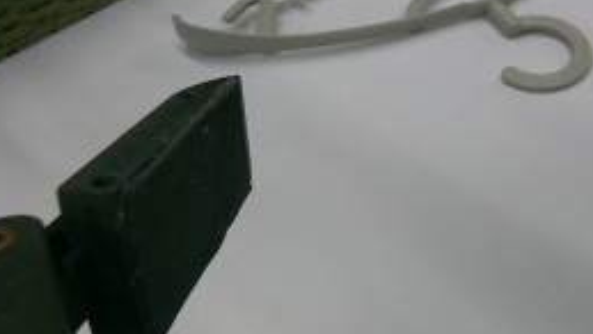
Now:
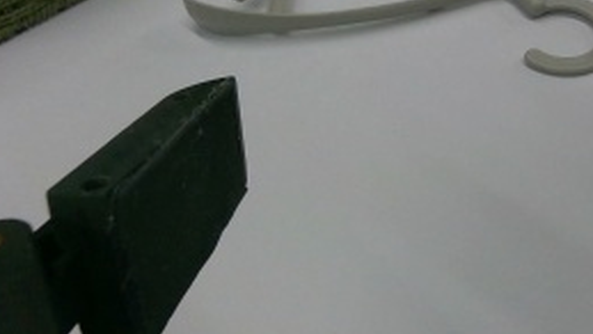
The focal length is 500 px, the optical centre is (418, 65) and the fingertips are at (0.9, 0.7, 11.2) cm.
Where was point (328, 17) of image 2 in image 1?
[314, 37]
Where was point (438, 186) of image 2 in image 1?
[421, 198]
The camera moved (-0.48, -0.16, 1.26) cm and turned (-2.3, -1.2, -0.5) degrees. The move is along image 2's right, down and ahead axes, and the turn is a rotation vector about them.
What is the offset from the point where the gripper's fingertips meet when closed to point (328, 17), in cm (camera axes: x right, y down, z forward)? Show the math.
In image 1: (314, 37)
Lens distortion: small
Corrected for the turn = (314, 37) rotated by (2.3, 1.2, 0.5) degrees = (325, 16)
Disparity in x = 325 − 328 = -3 px, too small to triangulate
Estimated depth ≈ 32.4 cm
Right of the camera = (x − centre x) × depth ÷ focal length = (328 − 418) × 32.4 ÷ 500 = -5.8 cm
Down from the camera = (y − centre y) × depth ÷ focal length = (17 − 65) × 32.4 ÷ 500 = -3.1 cm
From the fingertips = (right, down, depth) − fingertips = (-5.8, -3.1, 32.4) − (0.9, 0.7, 11.2) = (-6.7, -3.8, 21.2) cm
Between the fingers? no
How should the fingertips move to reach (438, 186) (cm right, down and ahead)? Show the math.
In image 1: (421, 198)
Lens distortion: small
Corrected for the turn = (421, 198) rotated by (2.3, 1.2, 0.5) degrees = (430, 177)
Disparity in y = 177 − 186 = -9 px, too small to triangulate
Estimated depth ≈ 23.7 cm
Right of the camera = (x − centre x) × depth ÷ focal length = (438 − 418) × 23.7 ÷ 500 = 0.9 cm
Down from the camera = (y − centre y) × depth ÷ focal length = (186 − 65) × 23.7 ÷ 500 = 5.7 cm
From the fingertips = (right, down, depth) − fingertips = (0.9, 5.7, 23.7) − (0.9, 0.7, 11.2) = (0.0, 5.0, 12.5) cm
Between the fingers? no
